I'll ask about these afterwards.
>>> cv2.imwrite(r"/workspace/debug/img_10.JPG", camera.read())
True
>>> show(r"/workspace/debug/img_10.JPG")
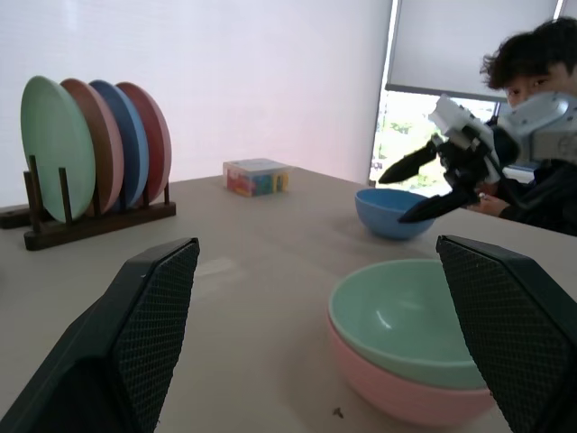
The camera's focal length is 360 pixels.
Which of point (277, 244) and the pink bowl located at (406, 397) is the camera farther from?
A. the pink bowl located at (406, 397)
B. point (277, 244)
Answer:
B
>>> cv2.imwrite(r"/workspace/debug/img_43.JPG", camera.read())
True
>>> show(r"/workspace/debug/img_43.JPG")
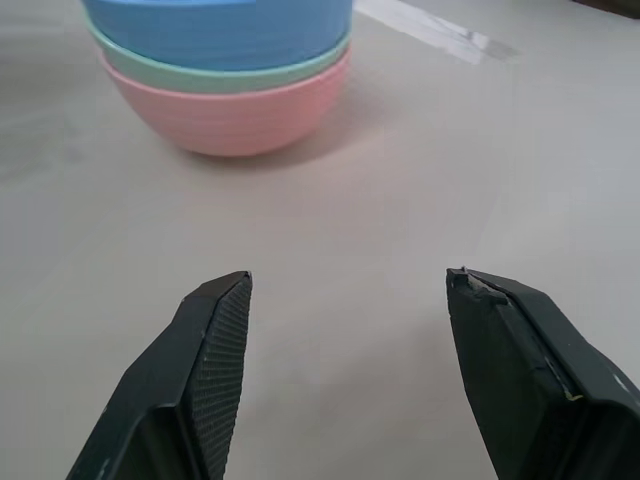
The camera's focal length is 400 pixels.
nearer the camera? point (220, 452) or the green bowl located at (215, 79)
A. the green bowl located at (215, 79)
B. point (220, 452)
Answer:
B
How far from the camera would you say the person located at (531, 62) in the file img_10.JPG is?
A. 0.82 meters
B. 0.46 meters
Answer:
A
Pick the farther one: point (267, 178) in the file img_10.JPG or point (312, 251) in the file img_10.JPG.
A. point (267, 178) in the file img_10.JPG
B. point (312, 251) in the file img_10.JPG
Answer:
A
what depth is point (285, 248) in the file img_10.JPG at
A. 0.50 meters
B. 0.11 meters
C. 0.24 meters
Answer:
A
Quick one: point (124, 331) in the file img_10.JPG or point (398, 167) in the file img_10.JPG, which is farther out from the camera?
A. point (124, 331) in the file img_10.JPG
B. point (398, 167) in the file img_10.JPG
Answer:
B
